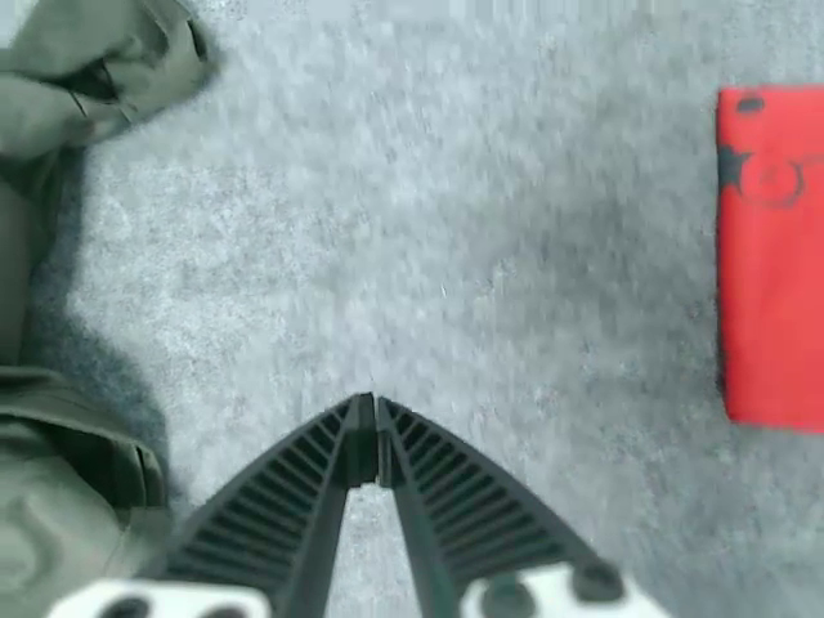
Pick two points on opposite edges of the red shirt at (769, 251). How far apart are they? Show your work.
Physical size ≈ 12.4 cm
Edge pixels: (769, 85), (769, 426)
Size in the image = 426 − 85 = 341 px
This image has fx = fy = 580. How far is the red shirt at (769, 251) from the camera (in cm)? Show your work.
Distance from the camera = focal length × physical size / size in the image = 580 × 12.4 / 341 = 21.1 cm
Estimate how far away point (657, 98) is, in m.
0.23
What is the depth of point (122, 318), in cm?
24.0
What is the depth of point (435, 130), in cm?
23.3
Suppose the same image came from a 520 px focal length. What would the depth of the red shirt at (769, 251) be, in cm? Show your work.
Distance from the camera = focal length × physical size / size in the image = 520 × 12.4 / 341 = 18.9 cm
